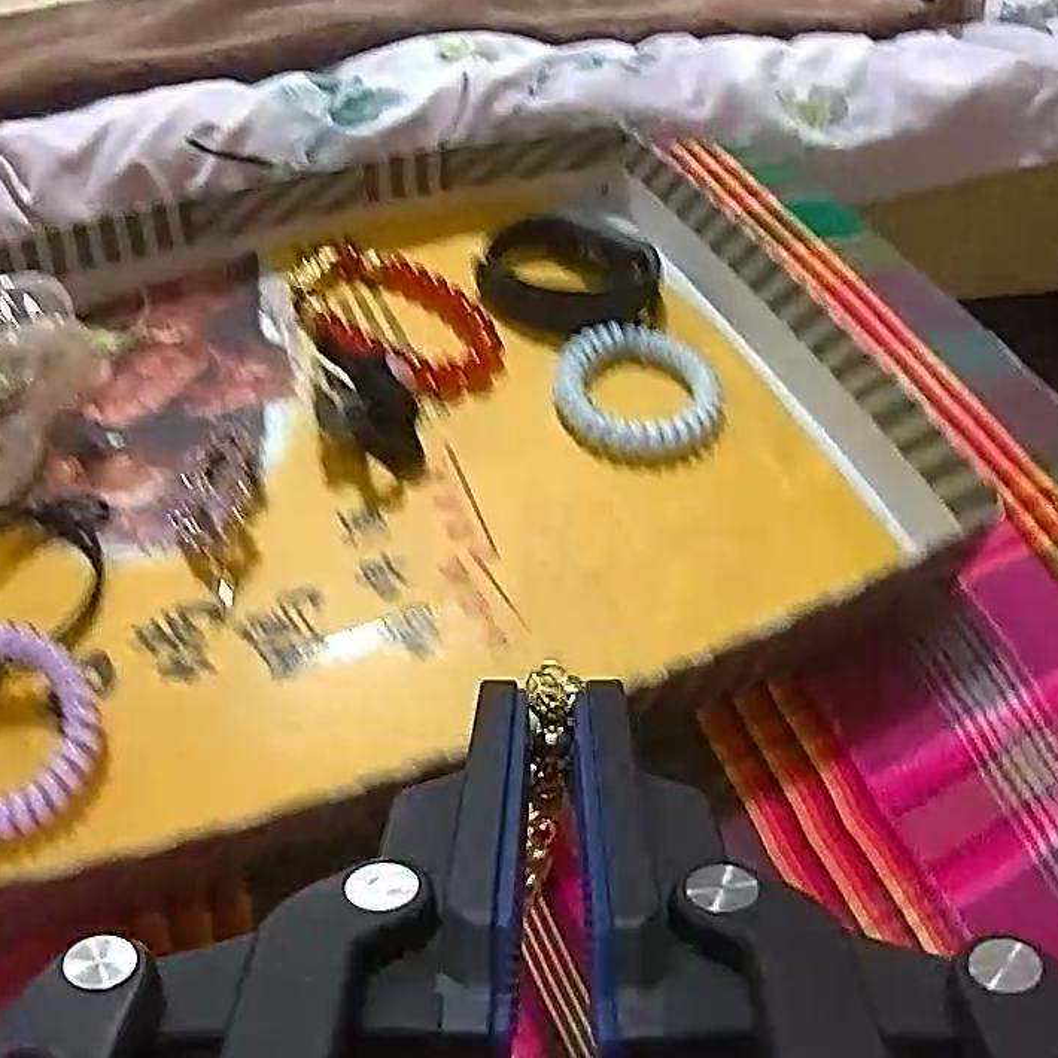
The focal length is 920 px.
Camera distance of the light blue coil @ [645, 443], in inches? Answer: Around 10.6 inches
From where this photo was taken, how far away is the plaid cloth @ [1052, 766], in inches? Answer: Around 8.2 inches
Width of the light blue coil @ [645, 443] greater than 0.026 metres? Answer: Yes
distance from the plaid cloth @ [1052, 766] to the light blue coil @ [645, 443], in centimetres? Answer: Around 14.9 centimetres
